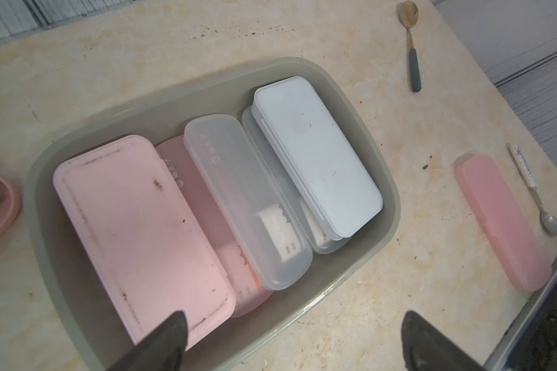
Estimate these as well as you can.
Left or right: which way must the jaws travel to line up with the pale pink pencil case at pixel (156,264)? left
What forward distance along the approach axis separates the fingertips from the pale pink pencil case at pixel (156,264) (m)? 0.091
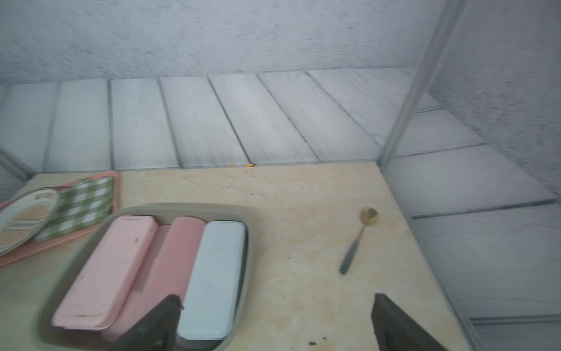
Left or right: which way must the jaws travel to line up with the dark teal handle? right
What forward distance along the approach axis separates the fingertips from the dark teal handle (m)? 0.260
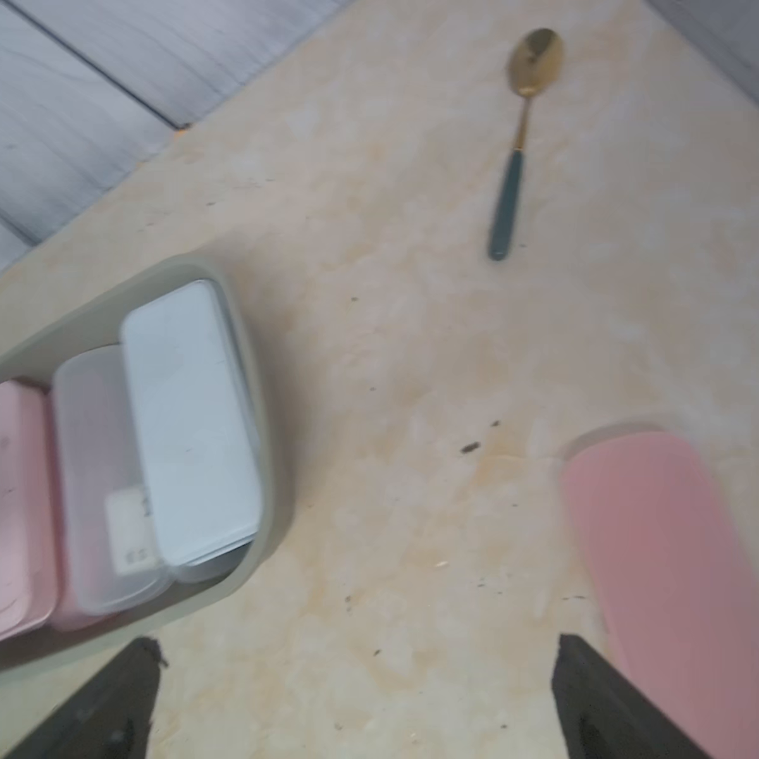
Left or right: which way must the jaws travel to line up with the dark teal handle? right
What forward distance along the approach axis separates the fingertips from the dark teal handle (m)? 0.286
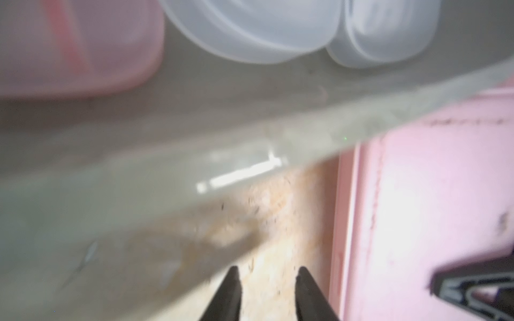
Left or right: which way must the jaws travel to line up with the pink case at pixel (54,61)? left
